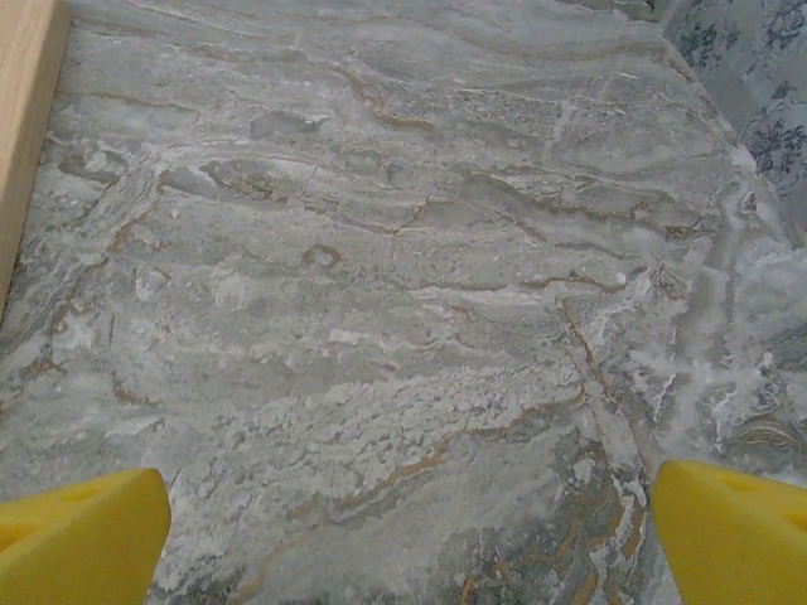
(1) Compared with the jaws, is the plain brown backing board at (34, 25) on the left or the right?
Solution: The answer is left.
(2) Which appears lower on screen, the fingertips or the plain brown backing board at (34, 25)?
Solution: In the picture, the fingertips appear lower than the plain brown backing board at (34, 25).
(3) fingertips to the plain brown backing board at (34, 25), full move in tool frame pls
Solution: Move the gripper 16.8 centimeters left, 9.1 centimeters up and 18.5 centimeters forward.
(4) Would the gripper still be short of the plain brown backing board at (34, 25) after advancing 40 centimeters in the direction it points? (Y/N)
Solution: N
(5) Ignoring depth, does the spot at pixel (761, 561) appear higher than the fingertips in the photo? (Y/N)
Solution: N.
